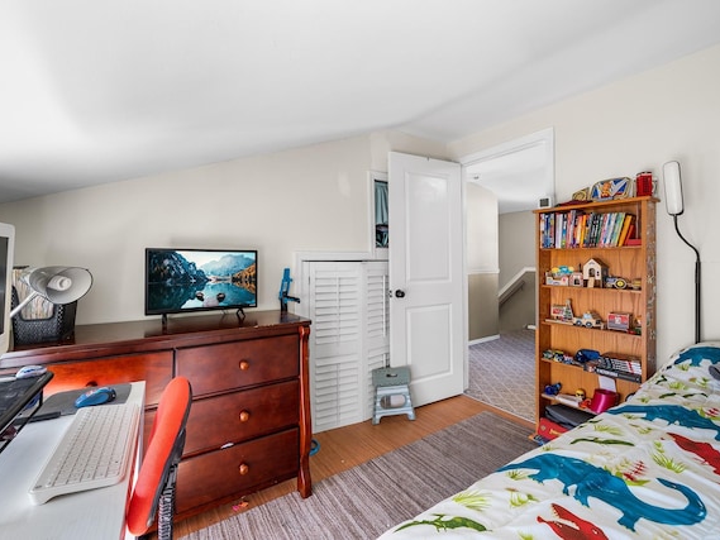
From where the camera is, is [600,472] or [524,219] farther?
[524,219]

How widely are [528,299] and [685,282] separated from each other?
4667 millimetres

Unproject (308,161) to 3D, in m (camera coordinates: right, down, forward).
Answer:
(-0.38, -0.80, 2.41)

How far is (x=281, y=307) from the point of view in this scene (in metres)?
2.22

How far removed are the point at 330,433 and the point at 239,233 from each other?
1.57 meters

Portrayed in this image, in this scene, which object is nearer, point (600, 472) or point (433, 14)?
point (600, 472)

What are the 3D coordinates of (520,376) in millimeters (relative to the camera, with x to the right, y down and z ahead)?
(1720, 1140, 3483)

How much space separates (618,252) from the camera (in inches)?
79.5

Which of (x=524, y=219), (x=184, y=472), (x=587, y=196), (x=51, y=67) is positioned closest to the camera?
(x=51, y=67)

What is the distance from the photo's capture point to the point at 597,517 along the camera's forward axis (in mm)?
740

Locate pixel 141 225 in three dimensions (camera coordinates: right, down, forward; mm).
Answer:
(-1244, -251, 1851)

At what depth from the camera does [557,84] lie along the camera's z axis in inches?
80.4

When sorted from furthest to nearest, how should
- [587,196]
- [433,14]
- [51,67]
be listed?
[587,196] > [433,14] > [51,67]

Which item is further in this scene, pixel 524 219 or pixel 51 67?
pixel 524 219

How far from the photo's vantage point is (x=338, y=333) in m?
2.46

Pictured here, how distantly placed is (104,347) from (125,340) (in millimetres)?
72

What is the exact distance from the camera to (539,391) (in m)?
2.29

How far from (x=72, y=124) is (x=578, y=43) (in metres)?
2.19

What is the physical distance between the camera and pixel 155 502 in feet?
2.31

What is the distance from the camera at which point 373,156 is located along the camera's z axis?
268 cm

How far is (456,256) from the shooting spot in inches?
117

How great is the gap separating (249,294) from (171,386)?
1.16 m

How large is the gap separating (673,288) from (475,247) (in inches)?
124
